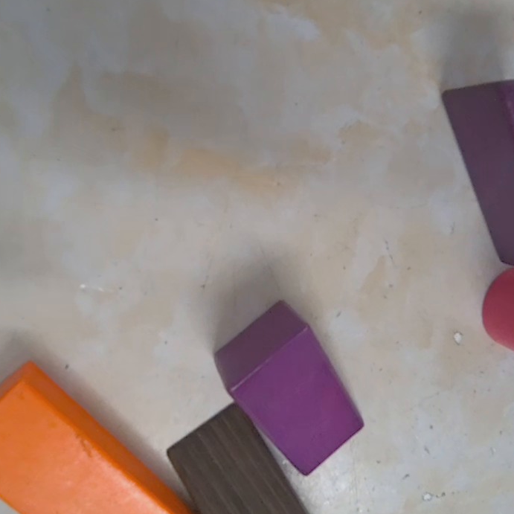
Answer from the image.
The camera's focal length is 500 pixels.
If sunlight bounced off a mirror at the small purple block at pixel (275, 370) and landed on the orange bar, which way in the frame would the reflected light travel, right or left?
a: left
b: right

a

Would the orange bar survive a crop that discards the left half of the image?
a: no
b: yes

a

